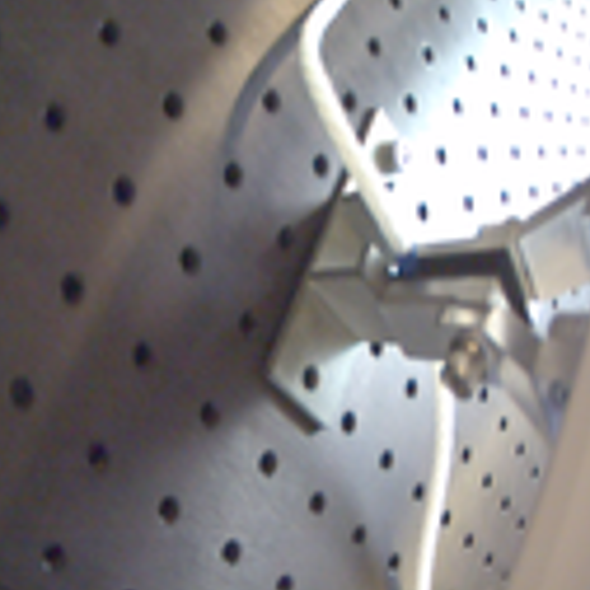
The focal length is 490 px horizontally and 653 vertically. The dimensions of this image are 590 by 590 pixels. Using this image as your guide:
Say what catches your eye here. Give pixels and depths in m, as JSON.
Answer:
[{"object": "fixture", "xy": [348, 311], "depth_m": 0.162}]

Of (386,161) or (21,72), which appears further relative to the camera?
(386,161)

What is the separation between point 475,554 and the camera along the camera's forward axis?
0.227 metres

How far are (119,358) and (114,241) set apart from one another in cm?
2.4

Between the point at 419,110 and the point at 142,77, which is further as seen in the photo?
the point at 419,110

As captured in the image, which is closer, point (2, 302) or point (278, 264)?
point (2, 302)

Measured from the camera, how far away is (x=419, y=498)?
20.2cm

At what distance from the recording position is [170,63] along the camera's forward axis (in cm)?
13.7

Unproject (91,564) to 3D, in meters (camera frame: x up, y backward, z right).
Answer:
(-0.056, -0.121, -0.057)

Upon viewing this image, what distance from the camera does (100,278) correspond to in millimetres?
125

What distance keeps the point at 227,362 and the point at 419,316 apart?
0.059 meters

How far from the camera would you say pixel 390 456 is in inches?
7.52

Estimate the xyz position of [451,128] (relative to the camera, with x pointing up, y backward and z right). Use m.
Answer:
(0.058, -0.215, 0.072)

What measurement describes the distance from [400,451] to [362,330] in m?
0.050

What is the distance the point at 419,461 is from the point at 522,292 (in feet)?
0.342

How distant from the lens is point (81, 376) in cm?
12.2

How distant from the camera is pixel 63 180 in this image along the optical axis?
119mm

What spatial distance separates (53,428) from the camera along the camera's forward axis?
11.7 centimetres
